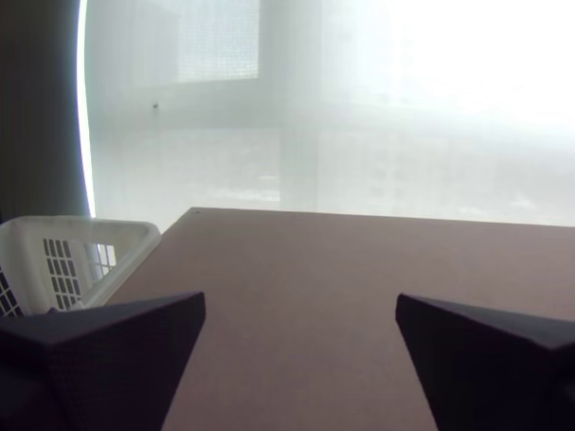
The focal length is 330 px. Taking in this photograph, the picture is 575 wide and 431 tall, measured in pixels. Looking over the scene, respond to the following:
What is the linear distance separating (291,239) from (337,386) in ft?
0.812

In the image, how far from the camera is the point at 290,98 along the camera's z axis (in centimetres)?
60.9

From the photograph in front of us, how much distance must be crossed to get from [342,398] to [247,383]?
0.070 m

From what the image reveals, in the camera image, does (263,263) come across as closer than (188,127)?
Yes

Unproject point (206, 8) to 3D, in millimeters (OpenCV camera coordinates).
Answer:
(-171, -424, 560)

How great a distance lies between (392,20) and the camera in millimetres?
529

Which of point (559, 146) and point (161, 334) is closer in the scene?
point (161, 334)

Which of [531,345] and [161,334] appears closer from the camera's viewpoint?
[531,345]

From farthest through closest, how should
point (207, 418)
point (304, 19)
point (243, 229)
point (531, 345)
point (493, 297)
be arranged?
point (304, 19), point (243, 229), point (493, 297), point (207, 418), point (531, 345)

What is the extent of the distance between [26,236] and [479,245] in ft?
2.680

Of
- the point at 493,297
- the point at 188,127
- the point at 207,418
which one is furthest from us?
the point at 188,127

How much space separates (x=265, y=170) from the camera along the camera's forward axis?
2.183 feet

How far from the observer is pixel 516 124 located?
1.827 ft

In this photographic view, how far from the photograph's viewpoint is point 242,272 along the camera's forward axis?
36.3 cm

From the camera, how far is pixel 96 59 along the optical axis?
2.029ft

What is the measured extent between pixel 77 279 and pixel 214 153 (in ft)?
1.236

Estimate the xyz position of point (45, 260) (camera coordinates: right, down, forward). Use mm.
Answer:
(-478, 85, 512)

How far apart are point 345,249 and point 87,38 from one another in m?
0.761

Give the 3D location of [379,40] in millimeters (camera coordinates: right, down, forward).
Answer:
(174, -339, 548)

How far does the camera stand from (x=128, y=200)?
73.1 cm

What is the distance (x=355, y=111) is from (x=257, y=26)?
0.850 ft

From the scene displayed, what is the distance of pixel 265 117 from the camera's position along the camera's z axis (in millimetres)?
627

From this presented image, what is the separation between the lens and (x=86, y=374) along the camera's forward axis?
0.049 m
